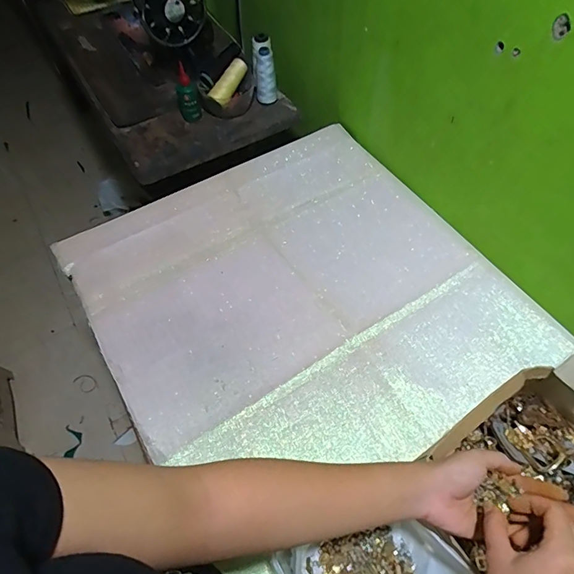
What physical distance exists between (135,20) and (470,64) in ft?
3.37

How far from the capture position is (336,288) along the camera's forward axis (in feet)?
2.23

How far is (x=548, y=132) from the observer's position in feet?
1.71

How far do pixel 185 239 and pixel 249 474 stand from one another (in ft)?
1.59

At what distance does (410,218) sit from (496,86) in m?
0.25

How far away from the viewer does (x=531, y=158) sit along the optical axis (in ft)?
1.83

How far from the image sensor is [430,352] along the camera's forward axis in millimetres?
612

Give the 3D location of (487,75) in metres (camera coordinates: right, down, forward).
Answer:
(0.268, -0.284, 0.557)

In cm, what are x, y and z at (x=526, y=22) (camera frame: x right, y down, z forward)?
(28.1, -31.0, 48.6)

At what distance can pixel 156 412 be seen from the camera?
1.874 ft

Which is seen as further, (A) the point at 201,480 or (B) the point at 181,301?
(B) the point at 181,301

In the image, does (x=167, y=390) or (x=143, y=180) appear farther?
(x=143, y=180)

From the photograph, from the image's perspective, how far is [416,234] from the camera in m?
0.74

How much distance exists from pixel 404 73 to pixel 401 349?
45.5 centimetres

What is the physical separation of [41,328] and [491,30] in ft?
5.40

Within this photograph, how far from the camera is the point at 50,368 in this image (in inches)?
57.91

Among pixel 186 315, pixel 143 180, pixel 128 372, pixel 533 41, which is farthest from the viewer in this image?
pixel 143 180

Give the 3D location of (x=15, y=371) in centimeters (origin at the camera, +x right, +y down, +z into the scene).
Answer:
(-97.7, 30.3, 149.3)

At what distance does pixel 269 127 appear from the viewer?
93.7 cm

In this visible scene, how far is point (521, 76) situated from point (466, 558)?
545 millimetres

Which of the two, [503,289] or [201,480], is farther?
[503,289]

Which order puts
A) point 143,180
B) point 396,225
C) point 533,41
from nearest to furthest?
point 533,41 < point 396,225 < point 143,180

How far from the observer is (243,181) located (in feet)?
2.65
